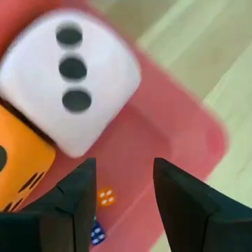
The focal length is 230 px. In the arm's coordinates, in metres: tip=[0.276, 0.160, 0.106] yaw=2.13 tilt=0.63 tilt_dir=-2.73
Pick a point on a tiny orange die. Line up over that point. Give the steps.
Tiny orange die: pixel (106, 197)
Going straight down, the gripper lands at: (102, 179)
Gap right in the picture ≈ 0.003 m
Gap up in the picture ≈ -0.016 m
Picture right, in the arm's axes = (cos(yaw), sin(yaw)) = (cos(2.13), sin(2.13)) = (-0.531, 0.848)
Picture up, in the arm's axes = (-sin(yaw), cos(yaw)) = (-0.848, -0.531)
Move = gap right × picture right + gap up × picture up = 0.003 × (-0.531, 0.848) + (-0.016) × (-0.848, -0.531) = (0.012, 0.011) m
Goal = tip + move = (0.276, 0.160) + (0.012, 0.011) = (0.288, 0.171) m
Length of the move = √(0.012² + 0.011²) = 0.016 m
Already lined up (within 0.02 m)? 0.016 < 0.02, so yes
